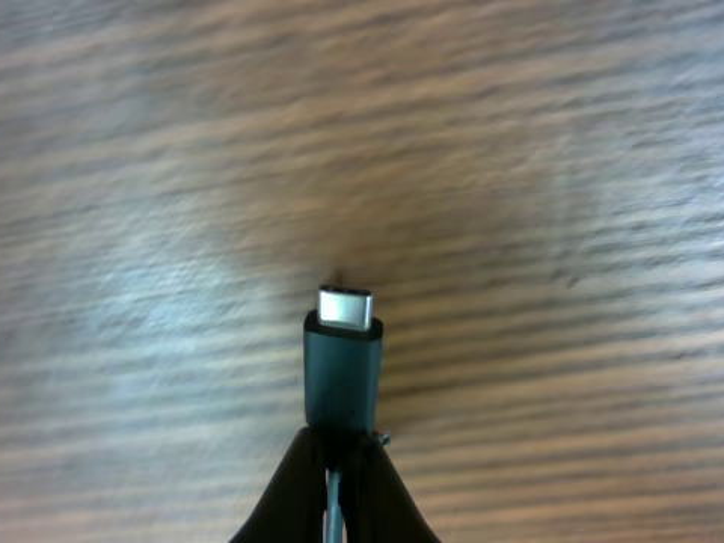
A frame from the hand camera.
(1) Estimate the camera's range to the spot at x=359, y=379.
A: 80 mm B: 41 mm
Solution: A
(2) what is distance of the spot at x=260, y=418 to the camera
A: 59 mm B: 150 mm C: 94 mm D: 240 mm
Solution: C
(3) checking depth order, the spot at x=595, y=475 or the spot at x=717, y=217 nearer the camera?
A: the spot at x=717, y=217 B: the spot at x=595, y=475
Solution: A
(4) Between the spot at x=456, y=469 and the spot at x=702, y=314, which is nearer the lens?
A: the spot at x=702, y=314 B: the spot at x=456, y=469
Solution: A
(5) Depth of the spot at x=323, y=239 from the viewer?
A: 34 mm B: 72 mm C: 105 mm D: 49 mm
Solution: B
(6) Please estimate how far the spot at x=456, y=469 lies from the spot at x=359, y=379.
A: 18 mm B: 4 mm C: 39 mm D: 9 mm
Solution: C
